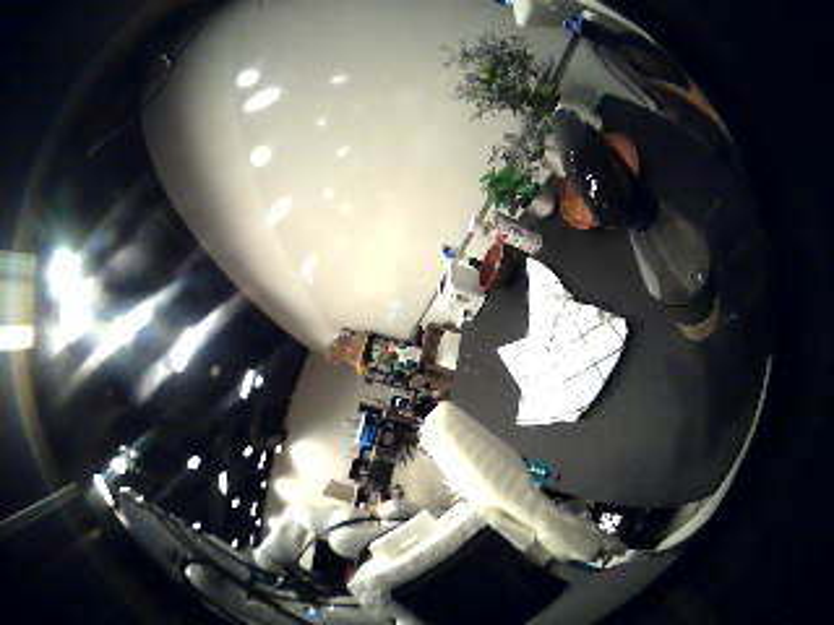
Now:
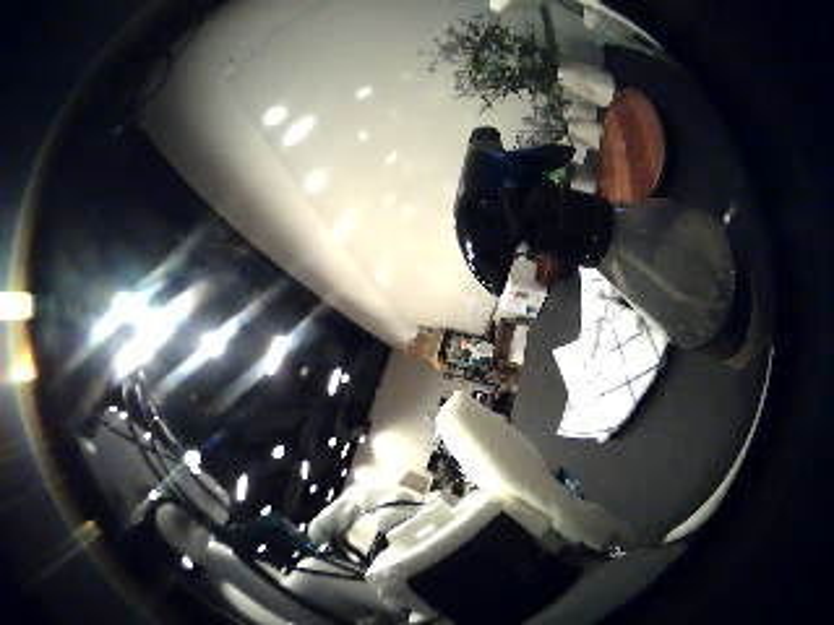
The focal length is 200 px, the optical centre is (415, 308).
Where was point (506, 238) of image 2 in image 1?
moved
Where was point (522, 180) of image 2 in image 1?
moved
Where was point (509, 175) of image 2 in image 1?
moved
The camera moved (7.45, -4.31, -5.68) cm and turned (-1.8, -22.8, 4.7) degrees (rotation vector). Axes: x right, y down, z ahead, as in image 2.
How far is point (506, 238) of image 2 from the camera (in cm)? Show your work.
Match in image 1: it moved, so can't triangulate
Depth: about 6.7 cm
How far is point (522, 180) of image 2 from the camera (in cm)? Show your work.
Match in image 1: it moved, so can't triangulate
Depth: about 6.3 cm
